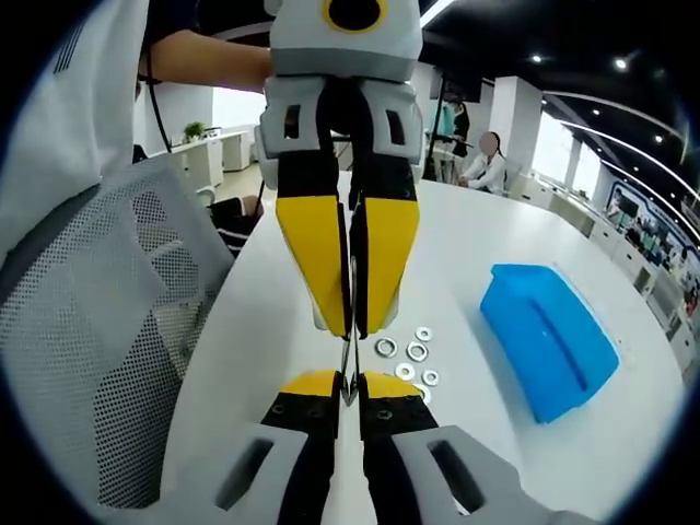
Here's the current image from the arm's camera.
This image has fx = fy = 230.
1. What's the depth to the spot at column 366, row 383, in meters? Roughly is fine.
0.09 meters or so.
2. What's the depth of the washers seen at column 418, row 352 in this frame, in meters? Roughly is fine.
About 0.18 meters from the camera.
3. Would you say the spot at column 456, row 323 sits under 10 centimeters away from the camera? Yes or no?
no
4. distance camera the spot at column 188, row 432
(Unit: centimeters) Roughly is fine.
That's 10 centimeters.
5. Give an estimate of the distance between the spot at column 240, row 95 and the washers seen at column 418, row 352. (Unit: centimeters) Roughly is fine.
Roughly 501 centimeters in a straight line.
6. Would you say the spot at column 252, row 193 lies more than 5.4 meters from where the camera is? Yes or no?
no
